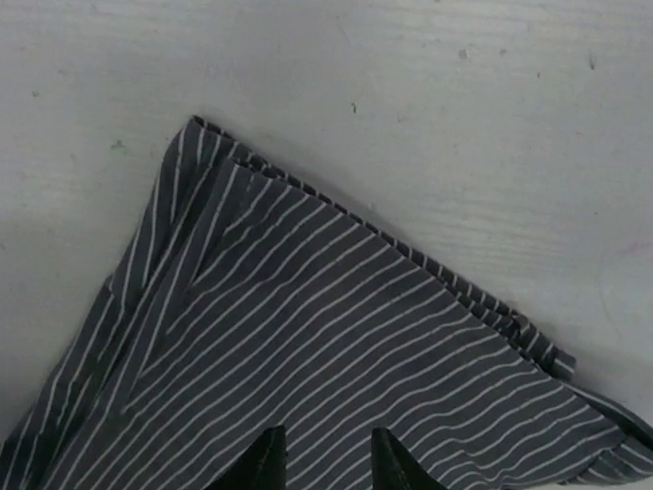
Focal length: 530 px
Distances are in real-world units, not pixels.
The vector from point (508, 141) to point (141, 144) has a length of 13.9 centimetres.
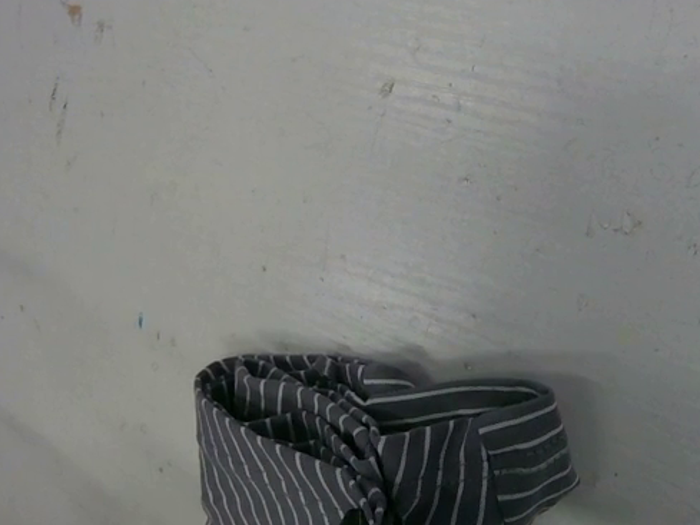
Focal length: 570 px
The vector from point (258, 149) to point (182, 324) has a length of 8.4 centimetres.
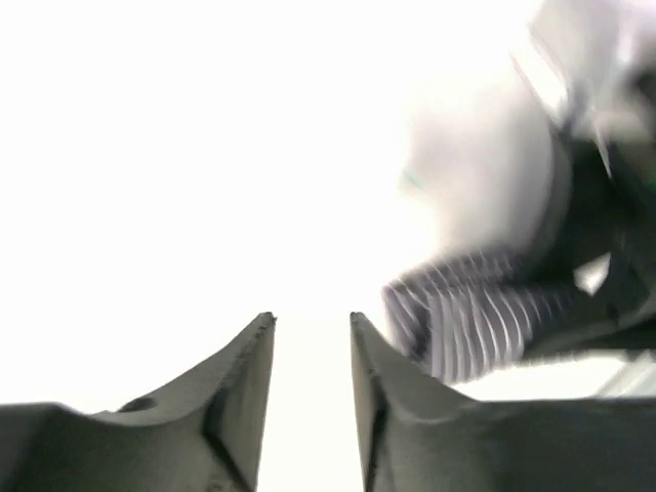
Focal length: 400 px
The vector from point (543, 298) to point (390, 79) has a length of 14.6 centimetres.
